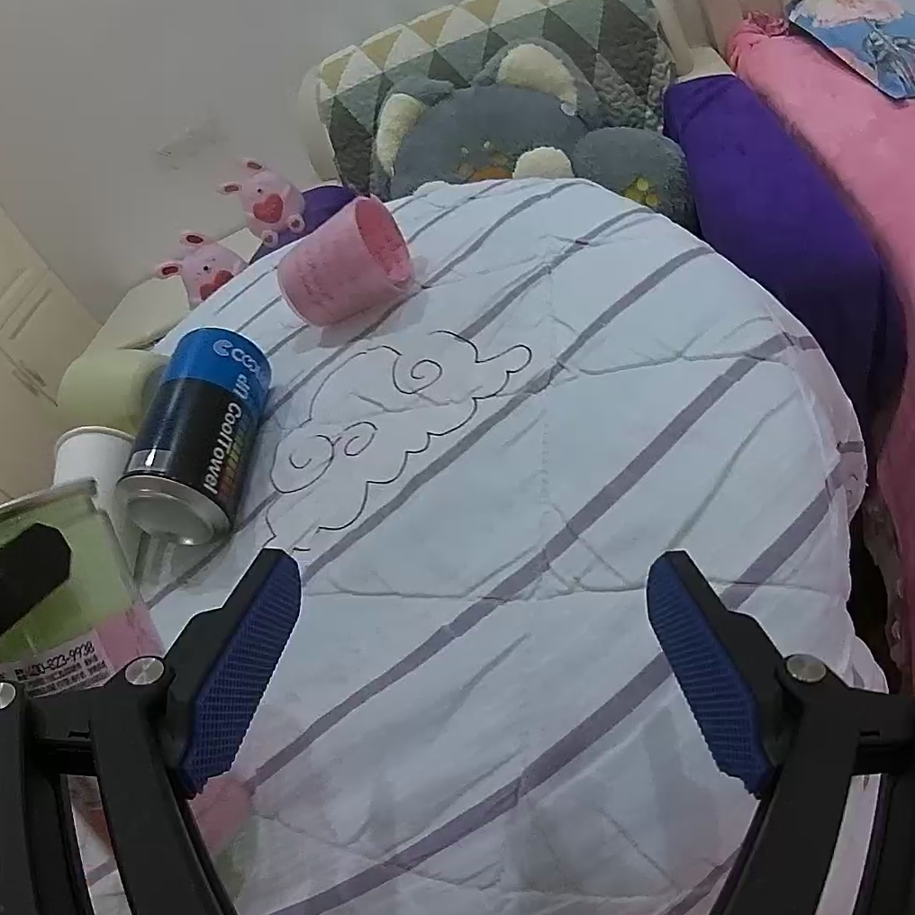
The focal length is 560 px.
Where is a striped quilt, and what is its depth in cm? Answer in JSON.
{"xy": [478, 767], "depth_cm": 14.4}
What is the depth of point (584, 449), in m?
0.208
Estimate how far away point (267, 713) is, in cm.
18.6
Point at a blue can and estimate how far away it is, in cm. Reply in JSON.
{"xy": [183, 479], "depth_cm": 23.4}
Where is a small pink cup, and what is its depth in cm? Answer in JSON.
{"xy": [348, 267], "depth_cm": 31.1}
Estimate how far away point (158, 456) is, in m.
0.236
